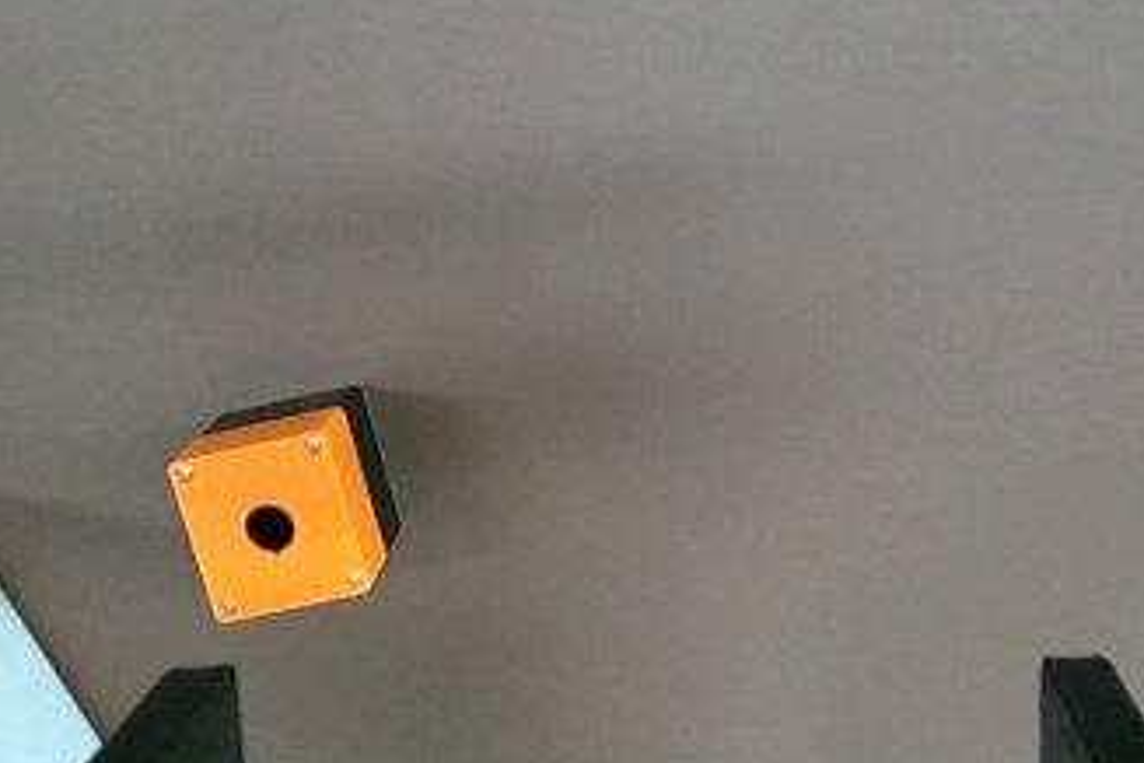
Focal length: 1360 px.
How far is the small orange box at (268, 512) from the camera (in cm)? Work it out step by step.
Actual size: about 8.5 cm
Opposite edges: (192, 534), (383, 479)
Apparent size = sqrt((383 - 192)^2 + (534 - 479)^2) = 199 px
Depth = focal length * actual size / apparent size = 1360 * 8.5 / 199 = 58.1 cm
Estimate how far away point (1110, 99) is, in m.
0.62
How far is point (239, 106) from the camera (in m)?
0.62
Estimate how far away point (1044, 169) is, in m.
0.63
